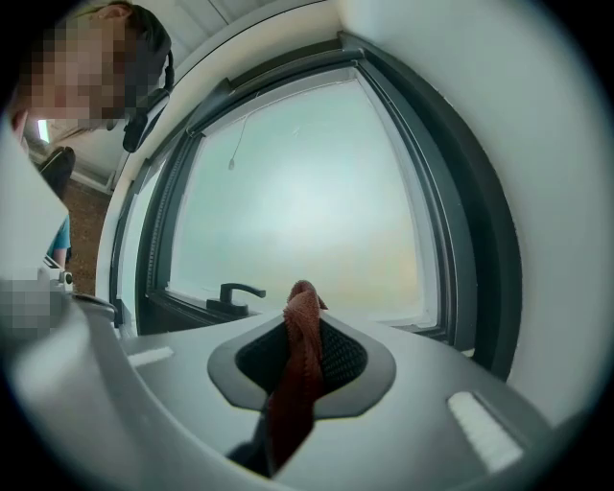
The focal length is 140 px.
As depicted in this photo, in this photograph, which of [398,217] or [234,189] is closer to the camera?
[398,217]

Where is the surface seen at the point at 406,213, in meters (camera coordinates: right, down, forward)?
(0.182, -0.050, 0.231)

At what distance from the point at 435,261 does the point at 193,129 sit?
1002mm

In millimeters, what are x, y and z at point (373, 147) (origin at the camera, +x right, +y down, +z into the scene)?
(152, -211, 275)

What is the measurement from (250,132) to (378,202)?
49.5cm

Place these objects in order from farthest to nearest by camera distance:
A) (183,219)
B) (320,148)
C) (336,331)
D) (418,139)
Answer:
(183,219)
(320,148)
(418,139)
(336,331)

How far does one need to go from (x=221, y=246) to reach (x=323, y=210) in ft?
0.93

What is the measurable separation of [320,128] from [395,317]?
0.47m

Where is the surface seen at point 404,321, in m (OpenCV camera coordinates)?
(0.155, 0.128, 0.185)

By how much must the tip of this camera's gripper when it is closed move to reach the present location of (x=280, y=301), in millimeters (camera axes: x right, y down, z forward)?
(-43, 67, 165)

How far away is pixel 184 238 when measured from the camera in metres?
0.44

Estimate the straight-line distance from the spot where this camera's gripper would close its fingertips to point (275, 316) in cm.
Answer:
2.2

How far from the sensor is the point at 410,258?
0.22 m

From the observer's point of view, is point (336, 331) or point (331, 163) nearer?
point (336, 331)

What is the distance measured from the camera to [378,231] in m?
0.24

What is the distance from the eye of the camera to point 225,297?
0.28 metres

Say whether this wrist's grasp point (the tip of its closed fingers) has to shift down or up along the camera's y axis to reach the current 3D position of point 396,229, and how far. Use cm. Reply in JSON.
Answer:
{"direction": "up", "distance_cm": 7.3}

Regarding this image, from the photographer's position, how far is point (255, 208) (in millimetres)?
341

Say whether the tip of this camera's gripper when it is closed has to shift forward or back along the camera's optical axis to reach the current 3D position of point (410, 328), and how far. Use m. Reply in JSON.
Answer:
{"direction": "forward", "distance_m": 0.053}

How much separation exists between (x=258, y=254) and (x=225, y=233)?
0.13 metres

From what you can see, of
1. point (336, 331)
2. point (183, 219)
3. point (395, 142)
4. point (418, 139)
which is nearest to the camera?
point (336, 331)

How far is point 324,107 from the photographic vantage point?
34.8cm

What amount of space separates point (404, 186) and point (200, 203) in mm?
596

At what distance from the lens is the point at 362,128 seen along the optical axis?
0.29m

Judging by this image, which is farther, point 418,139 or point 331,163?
point 331,163

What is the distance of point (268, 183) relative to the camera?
0.34 meters

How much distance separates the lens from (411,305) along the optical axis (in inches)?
7.83
